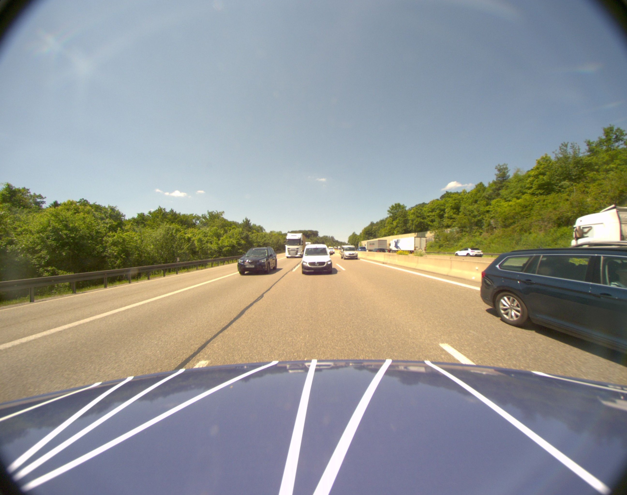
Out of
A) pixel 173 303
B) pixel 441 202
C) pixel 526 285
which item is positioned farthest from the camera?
pixel 441 202

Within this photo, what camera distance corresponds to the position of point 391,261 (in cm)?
1912

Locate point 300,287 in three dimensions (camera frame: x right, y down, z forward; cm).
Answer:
(-60, 159, 944)

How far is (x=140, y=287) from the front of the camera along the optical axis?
1063cm

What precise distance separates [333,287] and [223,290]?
4.52 metres

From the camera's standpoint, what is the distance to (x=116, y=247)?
1864 cm

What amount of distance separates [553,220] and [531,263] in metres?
43.2

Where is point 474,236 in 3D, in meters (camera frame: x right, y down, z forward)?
(35.03, -2.99, 48.16)

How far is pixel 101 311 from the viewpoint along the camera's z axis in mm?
6348

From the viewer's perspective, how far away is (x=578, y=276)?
3.12 metres

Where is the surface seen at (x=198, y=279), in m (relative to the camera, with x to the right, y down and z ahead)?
(-6.70, 1.72, 12.75)

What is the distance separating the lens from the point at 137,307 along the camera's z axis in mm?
6763

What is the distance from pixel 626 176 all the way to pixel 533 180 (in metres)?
16.7

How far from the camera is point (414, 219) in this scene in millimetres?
69898

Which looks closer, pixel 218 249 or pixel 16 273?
pixel 16 273

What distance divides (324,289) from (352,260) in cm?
1737

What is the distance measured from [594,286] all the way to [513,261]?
1.32 meters

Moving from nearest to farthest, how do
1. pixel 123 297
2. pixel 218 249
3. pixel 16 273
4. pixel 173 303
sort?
pixel 173 303
pixel 123 297
pixel 16 273
pixel 218 249

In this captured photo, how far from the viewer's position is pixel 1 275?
1060cm

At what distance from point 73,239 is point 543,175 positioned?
2715 inches

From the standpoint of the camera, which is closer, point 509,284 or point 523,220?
point 509,284

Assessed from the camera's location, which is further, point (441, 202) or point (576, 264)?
point (441, 202)

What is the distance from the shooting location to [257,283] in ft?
35.1
